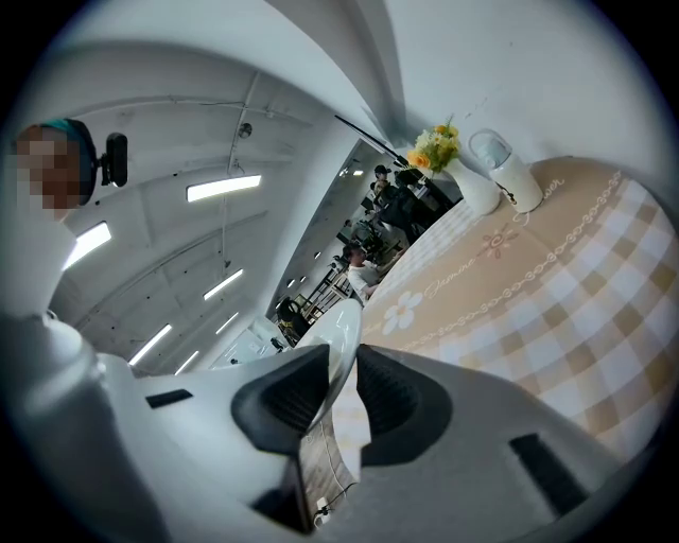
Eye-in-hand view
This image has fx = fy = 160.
Input: Distance from the surface at (278, 222) to the surface at (422, 280) in feet? Just the number.
Output: 13.2
Input: Need to know the nearer one: the surface at (259, 172) or the surface at (258, 259).
Output: surface at (259, 172)
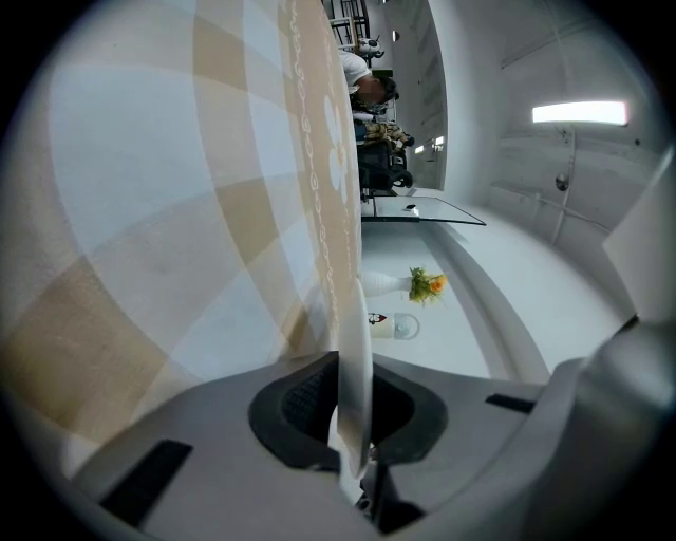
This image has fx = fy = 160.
Input: Distance from the surface at (380, 291) to the surface at (373, 203) in feet? Just the number.
Output: 4.2
Input: Need to know the nearer one: the surface at (340, 149) or the surface at (462, 193).
Output: surface at (340, 149)
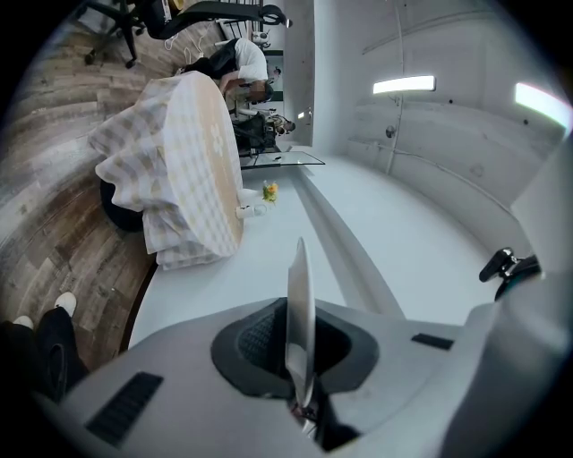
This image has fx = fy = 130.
Input: Distance from the surface at (219, 156) to the surface at (309, 168) in feet? Just the number.
Output: 5.2
Input: Need to know the nearer one: the surface at (395, 139) or the surface at (272, 227).
Output: surface at (272, 227)
